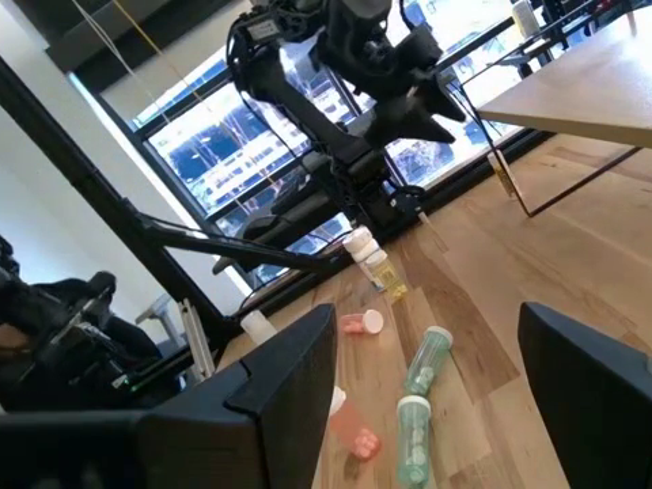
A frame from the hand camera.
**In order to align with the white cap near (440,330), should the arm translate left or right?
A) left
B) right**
B)

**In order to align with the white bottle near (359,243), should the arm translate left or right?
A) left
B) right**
A)

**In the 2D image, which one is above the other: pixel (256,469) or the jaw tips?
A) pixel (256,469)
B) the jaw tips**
B)

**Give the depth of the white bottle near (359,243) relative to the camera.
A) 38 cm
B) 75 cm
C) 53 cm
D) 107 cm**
C)

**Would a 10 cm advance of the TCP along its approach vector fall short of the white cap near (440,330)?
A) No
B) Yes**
B)

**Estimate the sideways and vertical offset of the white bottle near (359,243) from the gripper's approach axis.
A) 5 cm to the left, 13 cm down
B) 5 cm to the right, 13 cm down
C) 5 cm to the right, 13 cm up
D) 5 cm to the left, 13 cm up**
A)

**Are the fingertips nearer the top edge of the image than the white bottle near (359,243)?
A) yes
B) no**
B)

